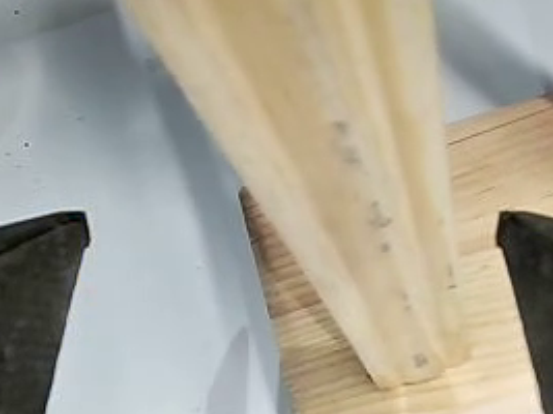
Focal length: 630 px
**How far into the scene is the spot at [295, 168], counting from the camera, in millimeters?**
About 97 mm.

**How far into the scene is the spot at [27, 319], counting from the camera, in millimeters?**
About 85 mm.

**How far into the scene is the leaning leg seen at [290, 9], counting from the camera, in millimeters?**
About 71 mm.

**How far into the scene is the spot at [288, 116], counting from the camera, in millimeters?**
About 86 mm.

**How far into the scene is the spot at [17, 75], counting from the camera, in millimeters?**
About 458 mm.

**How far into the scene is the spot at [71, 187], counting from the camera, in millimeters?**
About 372 mm.

